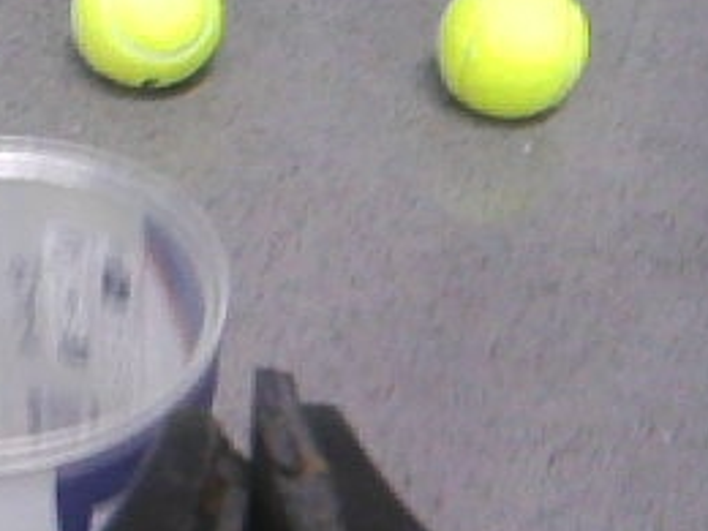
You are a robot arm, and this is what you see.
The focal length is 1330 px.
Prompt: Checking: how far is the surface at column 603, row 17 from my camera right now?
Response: 68.5 cm or so.

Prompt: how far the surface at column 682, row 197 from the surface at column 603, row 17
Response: roughly 14.5 cm

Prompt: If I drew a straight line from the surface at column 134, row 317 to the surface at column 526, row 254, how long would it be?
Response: ~32.6 cm

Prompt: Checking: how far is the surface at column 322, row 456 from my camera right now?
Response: The camera is 10.5 cm from the surface at column 322, row 456.

